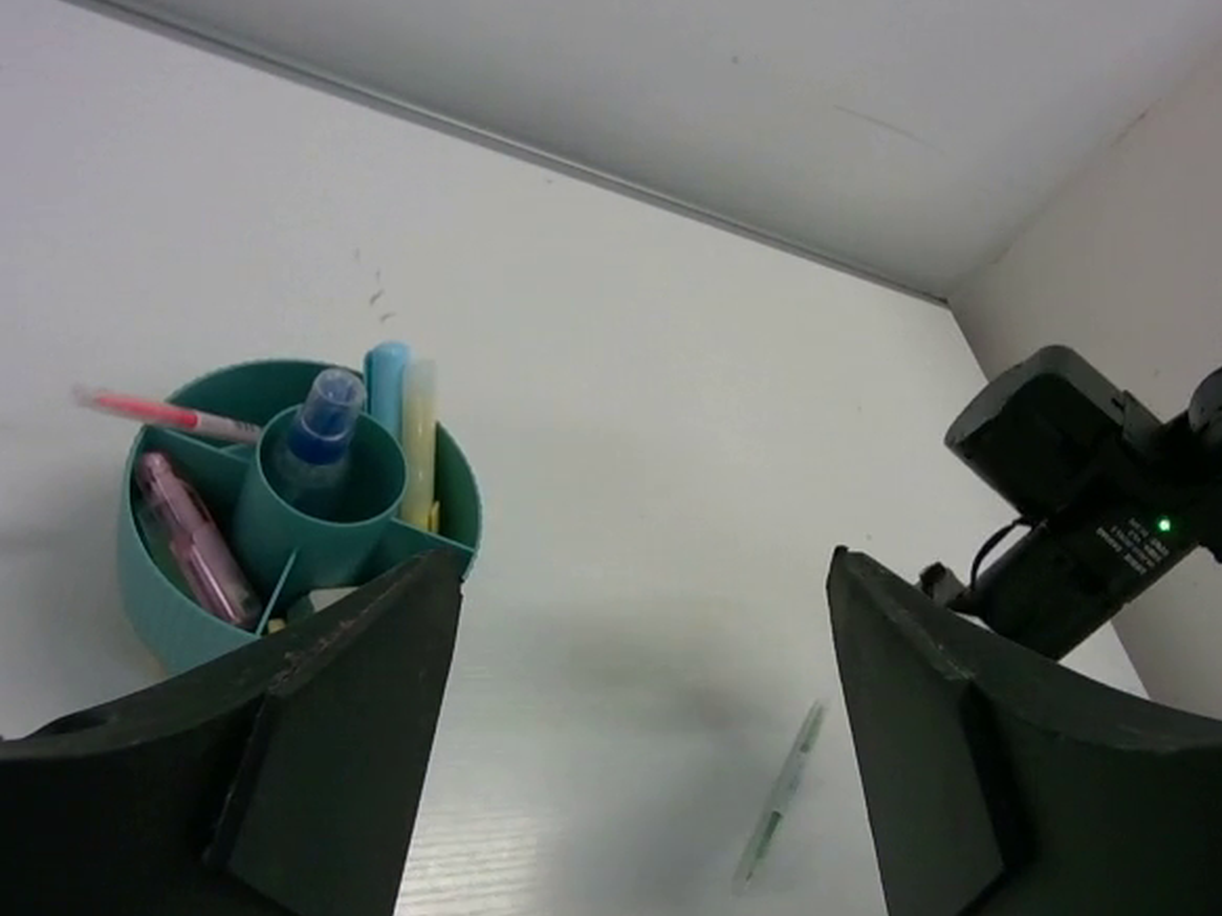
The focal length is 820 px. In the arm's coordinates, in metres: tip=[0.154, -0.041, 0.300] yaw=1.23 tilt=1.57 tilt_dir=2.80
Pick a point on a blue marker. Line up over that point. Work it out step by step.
Blue marker: pixel (388, 359)
Going straight down, the gripper lands at: (286, 904)
Gap right in the image ≈ -0.037 m (measured parallel to the ground, though from here the point appears right of the landing spot)
Gap up in the image ≈ 0.206 m
Image right, in the arm's axes = (cos(yaw), sin(yaw)) = (cos(1.23), sin(1.23)) = (0.334, 0.942)
Image up, in the arm's axes = (-sin(yaw), cos(yaw)) = (-0.942, 0.334)
Move = gap right · image right + gap up · image up = -0.037 · (0.334, 0.942) + 0.206 · (-0.942, 0.334) = (-0.206, 0.034) m
New position = tip + move = (0.154, -0.041) + (-0.206, 0.034) = (-0.052, -0.007) m
Distance to move = √((-0.206)² + 0.034²) = 0.209 m
Lined up before the move (within 0.02 m)? 0.209 ≥ 0.02, so no
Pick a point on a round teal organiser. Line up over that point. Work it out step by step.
Round teal organiser: pixel (290, 550)
Going straight down, the gripper lands at: (286, 904)
Gap right in the image ≈ -0.049 m
Gap up in the image ≈ 0.111 m
Image right, in the arm's axes = (cos(yaw), sin(yaw)) = (cos(1.23), sin(1.23)) = (0.334, 0.942)
Image up, in the arm's axes = (-sin(yaw), cos(yaw)) = (-0.942, 0.334)
Move = gap right · image right + gap up · image up = -0.049 · (0.334, 0.942) + 0.111 · (-0.942, 0.334) = (-0.121, -0.009) m
New position = tip + move = (0.154, -0.041) + (-0.121, -0.009) = (0.033, -0.050) m
Distance to move = √((-0.121)² + (-0.009)²) = 0.121 m
Lined up before the move (within 0.02 m)? 0.121 ≥ 0.02, so no
